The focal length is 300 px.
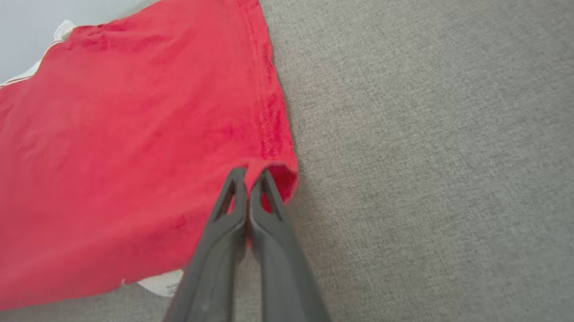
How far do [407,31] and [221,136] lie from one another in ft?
0.43

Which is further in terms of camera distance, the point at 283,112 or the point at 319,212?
the point at 283,112

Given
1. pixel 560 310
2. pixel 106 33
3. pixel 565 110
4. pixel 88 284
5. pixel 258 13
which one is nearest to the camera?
pixel 560 310

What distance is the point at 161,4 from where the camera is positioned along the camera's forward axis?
0.30 meters

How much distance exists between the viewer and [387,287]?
0.451ft

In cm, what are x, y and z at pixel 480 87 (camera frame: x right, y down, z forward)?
(9.8, -3.7, 16.0)

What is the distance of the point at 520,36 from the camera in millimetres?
166

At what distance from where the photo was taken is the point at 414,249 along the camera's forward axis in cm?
14.0

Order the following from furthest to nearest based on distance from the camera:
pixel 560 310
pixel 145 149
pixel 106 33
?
pixel 106 33, pixel 145 149, pixel 560 310

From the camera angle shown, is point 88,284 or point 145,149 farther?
point 145,149

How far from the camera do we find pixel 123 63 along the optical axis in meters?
0.27

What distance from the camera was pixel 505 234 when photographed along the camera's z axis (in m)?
0.13

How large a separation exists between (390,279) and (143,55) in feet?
0.88

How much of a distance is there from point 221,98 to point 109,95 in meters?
0.12

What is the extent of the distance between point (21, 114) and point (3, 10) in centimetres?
43.2

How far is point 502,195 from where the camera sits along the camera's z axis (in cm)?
13.6

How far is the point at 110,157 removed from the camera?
0.700ft

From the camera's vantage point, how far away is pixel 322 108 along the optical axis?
18.4 cm

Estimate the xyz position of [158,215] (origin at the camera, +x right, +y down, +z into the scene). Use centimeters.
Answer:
(-7.1, 3.1, 16.0)

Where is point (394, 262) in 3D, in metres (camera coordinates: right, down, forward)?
(0.049, 0.047, 0.140)

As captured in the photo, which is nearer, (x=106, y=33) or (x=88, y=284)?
(x=88, y=284)

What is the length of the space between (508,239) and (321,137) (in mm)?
98

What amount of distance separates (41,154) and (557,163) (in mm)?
350
